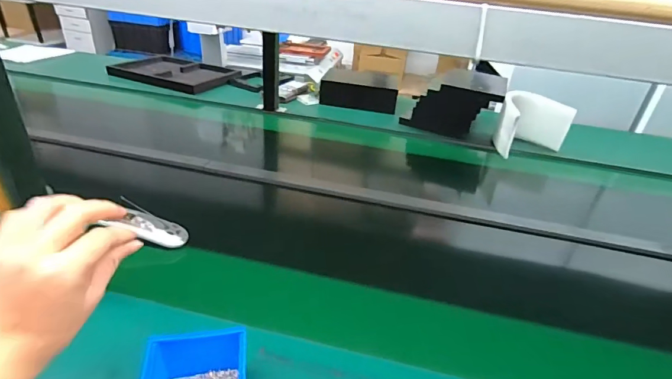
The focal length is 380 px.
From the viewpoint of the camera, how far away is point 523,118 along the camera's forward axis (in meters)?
1.15

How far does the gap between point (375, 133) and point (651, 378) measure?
0.93 metres

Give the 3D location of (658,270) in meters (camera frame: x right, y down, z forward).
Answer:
(1.251, 0.316, 1.487)

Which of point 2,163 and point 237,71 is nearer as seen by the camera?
point 2,163

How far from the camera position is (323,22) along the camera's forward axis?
326 mm

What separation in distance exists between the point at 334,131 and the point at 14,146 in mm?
992

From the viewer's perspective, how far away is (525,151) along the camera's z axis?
119.4 cm

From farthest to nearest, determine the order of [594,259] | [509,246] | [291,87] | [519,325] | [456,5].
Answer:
1. [509,246]
2. [594,259]
3. [291,87]
4. [519,325]
5. [456,5]

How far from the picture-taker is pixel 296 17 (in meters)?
0.33

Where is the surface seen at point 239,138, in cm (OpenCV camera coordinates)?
(-48.1, -25.3, 191.6)

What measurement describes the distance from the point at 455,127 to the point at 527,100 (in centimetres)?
21.1

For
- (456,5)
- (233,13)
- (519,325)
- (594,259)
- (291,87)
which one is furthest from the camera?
(594,259)

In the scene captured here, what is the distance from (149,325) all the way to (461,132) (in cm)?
99.9

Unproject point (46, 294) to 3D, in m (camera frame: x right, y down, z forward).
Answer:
(-0.186, 0.067, 0.246)

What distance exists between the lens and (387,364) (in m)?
0.51

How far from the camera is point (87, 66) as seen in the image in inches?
61.24

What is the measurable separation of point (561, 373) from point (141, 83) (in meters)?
1.52

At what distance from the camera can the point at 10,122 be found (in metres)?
0.43

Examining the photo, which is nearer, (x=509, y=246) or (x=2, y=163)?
(x=2, y=163)

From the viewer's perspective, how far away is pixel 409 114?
122.5cm

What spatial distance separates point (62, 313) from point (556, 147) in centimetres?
121.4

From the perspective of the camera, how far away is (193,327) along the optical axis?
0.53 metres

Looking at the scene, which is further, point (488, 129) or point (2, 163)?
point (488, 129)
